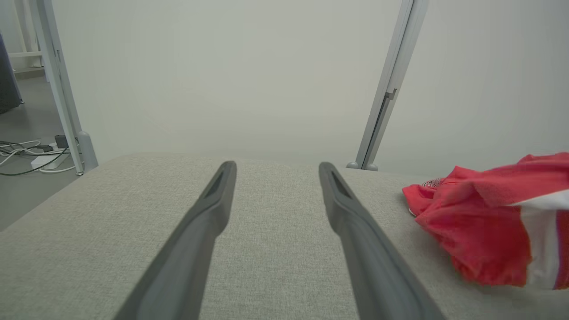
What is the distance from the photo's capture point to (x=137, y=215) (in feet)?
0.911

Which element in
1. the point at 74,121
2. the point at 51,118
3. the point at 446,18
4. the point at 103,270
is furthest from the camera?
the point at 51,118

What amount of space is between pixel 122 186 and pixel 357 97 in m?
0.625

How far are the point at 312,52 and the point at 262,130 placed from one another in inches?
10.97

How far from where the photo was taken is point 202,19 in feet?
1.922

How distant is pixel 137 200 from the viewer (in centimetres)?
30.4

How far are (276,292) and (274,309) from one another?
1.5 centimetres

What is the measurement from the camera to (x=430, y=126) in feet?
2.290

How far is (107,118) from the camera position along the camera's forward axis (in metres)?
0.723

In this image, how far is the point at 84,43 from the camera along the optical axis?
2.021 feet

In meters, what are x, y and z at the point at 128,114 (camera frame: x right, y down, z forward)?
(-0.518, -0.136, 0.715)

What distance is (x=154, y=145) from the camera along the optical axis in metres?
0.760

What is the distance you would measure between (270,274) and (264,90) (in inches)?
21.65

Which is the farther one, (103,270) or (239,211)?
(239,211)

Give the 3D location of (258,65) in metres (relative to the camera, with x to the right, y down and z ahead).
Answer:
(-0.073, -0.263, 0.635)

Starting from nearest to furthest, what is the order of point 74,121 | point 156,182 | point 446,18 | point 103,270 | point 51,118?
point 103,270
point 156,182
point 446,18
point 74,121
point 51,118

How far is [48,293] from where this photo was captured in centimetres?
18.4

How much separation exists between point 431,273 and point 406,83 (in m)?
0.568

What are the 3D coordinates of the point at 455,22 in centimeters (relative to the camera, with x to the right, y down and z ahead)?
(46.3, -36.1, 56.3)

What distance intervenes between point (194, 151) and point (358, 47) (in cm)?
61.9

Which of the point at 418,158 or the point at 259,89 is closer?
the point at 259,89

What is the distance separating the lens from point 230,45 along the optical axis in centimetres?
61.4

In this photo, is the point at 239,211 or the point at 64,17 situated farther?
the point at 64,17
